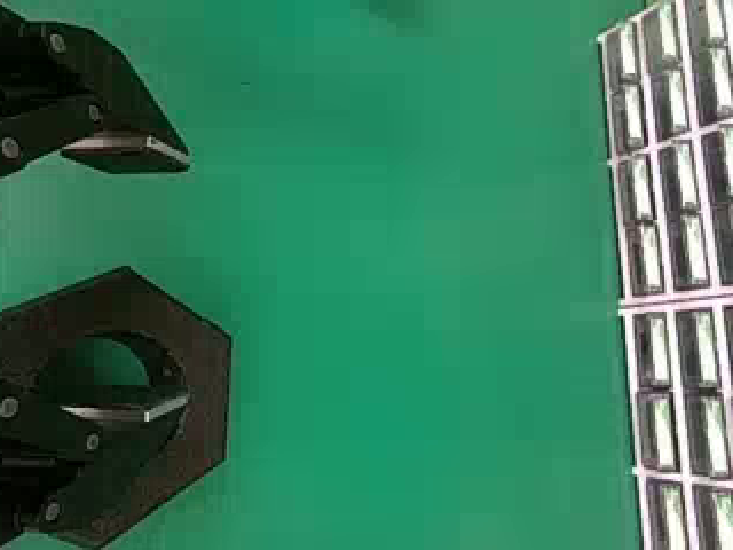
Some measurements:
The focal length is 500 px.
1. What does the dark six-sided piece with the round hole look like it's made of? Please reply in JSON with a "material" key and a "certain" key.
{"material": "possibly plastic or dark painted metal", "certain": false}
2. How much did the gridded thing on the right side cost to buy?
The photo can't tell me what it cost.
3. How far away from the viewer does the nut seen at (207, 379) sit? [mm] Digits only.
199
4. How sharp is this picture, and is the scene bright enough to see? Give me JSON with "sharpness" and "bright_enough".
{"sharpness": "somewhat soft and blurry", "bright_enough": true}
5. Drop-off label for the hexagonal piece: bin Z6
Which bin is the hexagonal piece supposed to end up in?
Bin Z6
